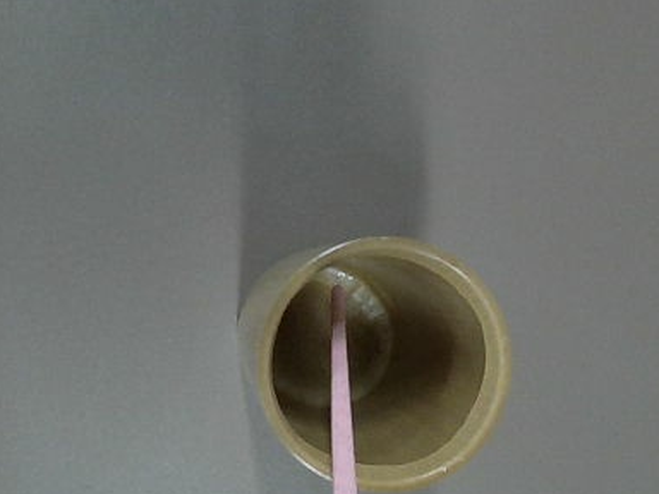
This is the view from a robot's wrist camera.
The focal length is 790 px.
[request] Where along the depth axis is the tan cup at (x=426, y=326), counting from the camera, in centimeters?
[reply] About 31.9 centimeters
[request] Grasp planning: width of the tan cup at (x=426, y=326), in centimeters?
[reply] About 8.2 centimeters
